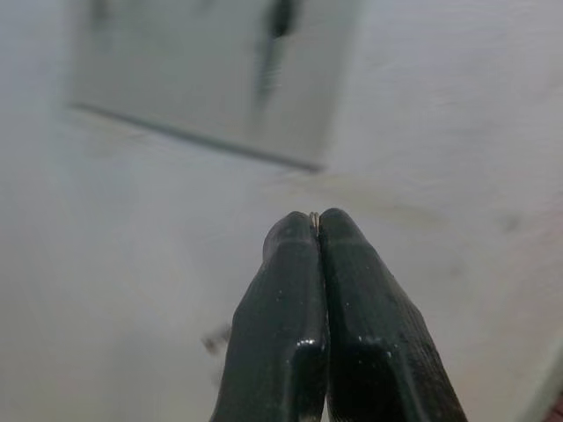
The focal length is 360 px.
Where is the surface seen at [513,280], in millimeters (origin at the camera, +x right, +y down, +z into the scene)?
(235, 74, 358)

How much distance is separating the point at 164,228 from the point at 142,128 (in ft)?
0.394

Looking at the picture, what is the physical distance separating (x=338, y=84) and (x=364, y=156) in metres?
0.072

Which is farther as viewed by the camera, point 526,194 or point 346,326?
point 526,194

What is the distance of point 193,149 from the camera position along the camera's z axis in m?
0.389

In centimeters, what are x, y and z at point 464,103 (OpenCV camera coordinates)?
(16.3, -9.3, 31.6)

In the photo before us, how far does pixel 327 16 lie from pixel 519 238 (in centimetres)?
27.6

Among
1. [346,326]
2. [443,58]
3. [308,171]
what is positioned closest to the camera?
[346,326]

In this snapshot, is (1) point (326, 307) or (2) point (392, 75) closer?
(1) point (326, 307)

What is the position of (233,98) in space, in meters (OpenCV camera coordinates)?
(-0.047, -0.108, 0.356)

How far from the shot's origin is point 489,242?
350 millimetres

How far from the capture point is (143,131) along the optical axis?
1.307ft

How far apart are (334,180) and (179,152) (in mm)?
173

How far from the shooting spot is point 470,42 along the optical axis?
300 mm

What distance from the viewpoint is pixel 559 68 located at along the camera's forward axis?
0.959 feet

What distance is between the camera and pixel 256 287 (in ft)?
0.223

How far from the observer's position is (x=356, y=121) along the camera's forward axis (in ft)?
1.110

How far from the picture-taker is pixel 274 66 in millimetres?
335

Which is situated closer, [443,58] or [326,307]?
[326,307]

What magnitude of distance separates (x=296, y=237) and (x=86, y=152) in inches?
16.86

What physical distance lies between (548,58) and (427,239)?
0.606 ft

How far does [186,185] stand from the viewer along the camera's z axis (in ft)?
1.336

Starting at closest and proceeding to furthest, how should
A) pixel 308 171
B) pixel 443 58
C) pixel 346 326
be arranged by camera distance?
pixel 346 326 < pixel 443 58 < pixel 308 171
